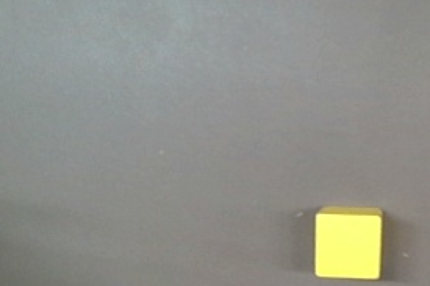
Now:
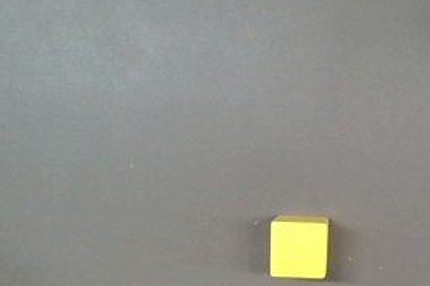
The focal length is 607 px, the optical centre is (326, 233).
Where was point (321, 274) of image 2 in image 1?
[374, 273]
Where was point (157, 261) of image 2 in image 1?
[190, 257]
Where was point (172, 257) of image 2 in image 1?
[207, 252]
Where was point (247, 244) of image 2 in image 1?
[290, 238]
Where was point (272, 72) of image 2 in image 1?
[317, 43]
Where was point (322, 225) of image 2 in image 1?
[375, 218]
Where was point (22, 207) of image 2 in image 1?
[45, 198]
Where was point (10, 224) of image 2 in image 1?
[32, 216]
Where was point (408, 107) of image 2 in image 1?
out of view
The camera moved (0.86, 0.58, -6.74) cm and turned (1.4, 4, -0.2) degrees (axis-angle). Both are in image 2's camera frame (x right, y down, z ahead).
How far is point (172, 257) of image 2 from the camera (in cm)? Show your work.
Same point in image 1: (207, 252)
Lens distortion: small
With the camera's turn undone = (207, 252) rotated by (-1.4, -4, 0.2) degrees = (162, 267)
Shift in x = 162 - 172 = -10 px
Pixels from centre = 162 - 326 = -164 px
Depth = (focal length × move right - pixels from centre × move ahead) / shift = (607 × 0.86 - (-164) × (-6.74)) / (-10) = (522.02 - 1105.36) / (-10) = -583.34 / (-10) = 58.3 cm
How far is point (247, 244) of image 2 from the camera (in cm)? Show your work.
Same point in image 1: (290, 238)
Lens distortion: small
With the camera's turn undone = (290, 238) rotated by (-1.4, -4, 0.2) degrees = (247, 253)
Shift in y = 253 - 244 = 9 px, too small to triangulate
Depth ≈ 59.1 cm
